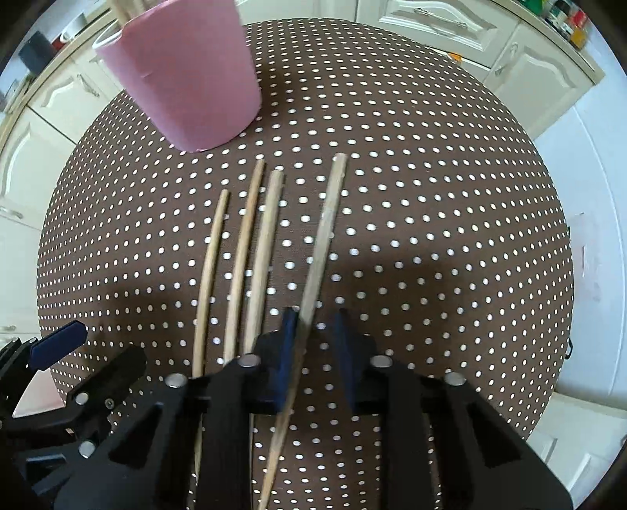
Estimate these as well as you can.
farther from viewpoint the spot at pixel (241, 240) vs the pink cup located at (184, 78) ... The spot at pixel (241, 240)
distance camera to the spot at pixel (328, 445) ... 10.9 cm
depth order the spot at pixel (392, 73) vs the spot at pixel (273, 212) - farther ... The spot at pixel (392, 73)
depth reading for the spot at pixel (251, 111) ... 13.8 cm
